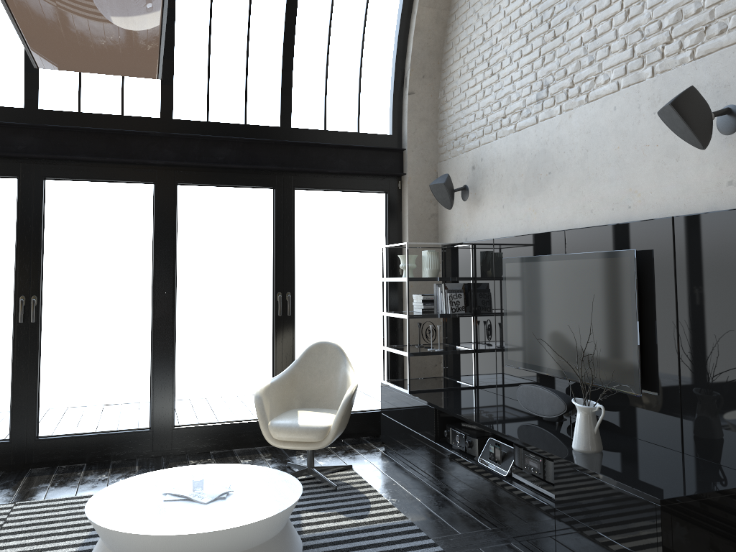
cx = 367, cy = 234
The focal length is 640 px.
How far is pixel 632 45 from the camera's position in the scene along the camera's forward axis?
143 inches

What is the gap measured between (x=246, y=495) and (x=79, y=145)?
3.20 metres

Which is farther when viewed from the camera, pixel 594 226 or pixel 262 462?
pixel 262 462

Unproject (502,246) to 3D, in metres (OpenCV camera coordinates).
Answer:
(1.00, 0.09, 4.73)

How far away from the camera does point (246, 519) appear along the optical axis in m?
2.96

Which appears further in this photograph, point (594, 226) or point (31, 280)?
point (31, 280)

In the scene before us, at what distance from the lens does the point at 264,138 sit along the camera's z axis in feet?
18.4

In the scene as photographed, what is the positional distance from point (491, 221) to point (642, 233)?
1.73 metres

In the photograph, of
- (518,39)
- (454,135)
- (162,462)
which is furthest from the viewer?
(454,135)

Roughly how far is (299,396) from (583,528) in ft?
8.13

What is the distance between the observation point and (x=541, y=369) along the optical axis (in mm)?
4132

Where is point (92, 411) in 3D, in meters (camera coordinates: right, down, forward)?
(-3.03, 1.95, 7.00)

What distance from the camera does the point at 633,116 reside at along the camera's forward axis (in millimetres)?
3606

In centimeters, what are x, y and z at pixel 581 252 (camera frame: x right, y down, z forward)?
(130, 11, 388)

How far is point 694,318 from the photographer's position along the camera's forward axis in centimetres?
307

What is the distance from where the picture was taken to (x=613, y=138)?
3.76 metres

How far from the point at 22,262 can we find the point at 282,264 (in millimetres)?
2036

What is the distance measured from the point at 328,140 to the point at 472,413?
2833mm

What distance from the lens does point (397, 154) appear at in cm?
599

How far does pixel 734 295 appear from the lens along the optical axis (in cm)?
287

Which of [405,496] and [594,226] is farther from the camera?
[405,496]

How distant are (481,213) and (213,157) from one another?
7.55ft

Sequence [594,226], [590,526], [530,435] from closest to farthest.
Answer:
1. [590,526]
2. [530,435]
3. [594,226]
